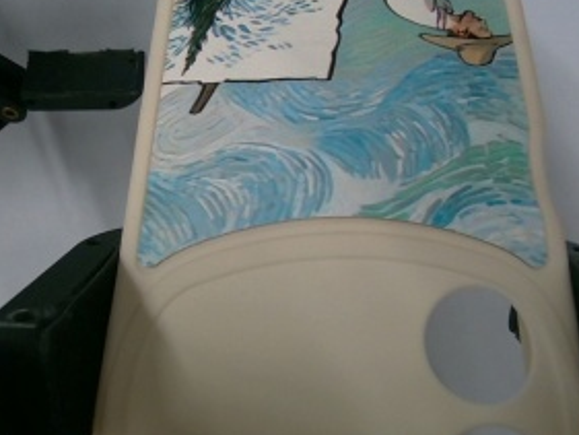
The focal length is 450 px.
Along the viewing direction, how far away is the case at (332, 279) (centimeters)?

In this image, the depth of the case at (332, 279) is roughly 6.9 cm.

Along the viewing direction, how far away is pixel (29, 174) (centimeters)?

In this image, the depth of pixel (29, 174) is roughly 21.0 cm.

Along the viewing direction, how far away is pixel (343, 153) (centimeters)?

In this image, the depth of pixel (343, 153) is roughly 7.5 cm.

Along the viewing direction, how far away is pixel (196, 135) (centimeters)?

In this image, the depth of pixel (196, 135) is roughly 7.8 cm.

